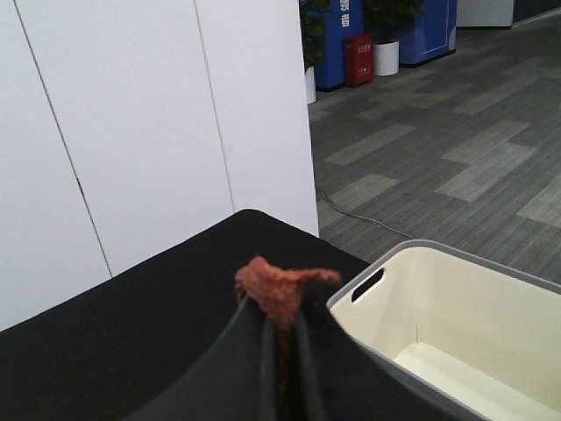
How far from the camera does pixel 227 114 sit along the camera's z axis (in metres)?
1.244

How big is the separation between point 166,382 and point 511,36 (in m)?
6.861

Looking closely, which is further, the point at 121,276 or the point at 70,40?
the point at 121,276

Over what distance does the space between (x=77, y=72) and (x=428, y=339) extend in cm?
89.3

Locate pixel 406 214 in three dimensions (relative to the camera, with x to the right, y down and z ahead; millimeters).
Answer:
(717, 132, 2443)

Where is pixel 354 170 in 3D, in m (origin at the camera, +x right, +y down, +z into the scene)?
(0.533, -0.145, 3.048)

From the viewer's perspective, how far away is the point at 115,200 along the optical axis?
107.3cm

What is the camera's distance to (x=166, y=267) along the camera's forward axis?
110.1cm

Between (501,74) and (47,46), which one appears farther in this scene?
(501,74)

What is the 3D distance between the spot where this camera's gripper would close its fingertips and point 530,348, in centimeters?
66.3

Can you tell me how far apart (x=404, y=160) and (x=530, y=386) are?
2.549m

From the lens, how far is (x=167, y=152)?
3.741 ft

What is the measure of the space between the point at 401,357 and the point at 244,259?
1.510 feet

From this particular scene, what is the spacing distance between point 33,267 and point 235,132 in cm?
62.2

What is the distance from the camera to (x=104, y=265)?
1096mm

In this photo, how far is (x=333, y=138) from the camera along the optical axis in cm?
367.5

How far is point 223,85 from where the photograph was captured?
3.969 feet

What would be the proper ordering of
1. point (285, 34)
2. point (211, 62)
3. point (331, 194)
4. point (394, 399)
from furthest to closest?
1. point (331, 194)
2. point (285, 34)
3. point (211, 62)
4. point (394, 399)

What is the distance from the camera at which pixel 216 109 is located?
3.982 feet

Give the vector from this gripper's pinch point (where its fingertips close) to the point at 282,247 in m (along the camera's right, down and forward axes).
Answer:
(0.010, 0.115, 0.995)

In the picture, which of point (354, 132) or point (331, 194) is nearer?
point (331, 194)

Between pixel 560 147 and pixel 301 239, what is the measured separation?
2616 mm

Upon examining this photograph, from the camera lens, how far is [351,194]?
274.2cm

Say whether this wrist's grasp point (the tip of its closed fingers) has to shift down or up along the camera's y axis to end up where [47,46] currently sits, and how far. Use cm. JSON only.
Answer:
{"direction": "up", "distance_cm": 32.9}

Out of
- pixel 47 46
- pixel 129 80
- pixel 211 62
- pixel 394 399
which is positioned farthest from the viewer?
pixel 211 62

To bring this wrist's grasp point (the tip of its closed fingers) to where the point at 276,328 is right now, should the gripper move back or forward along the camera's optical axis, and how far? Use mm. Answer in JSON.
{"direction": "back", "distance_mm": 27}

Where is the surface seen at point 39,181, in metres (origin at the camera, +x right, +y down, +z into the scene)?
(-0.521, -0.020, 0.949)
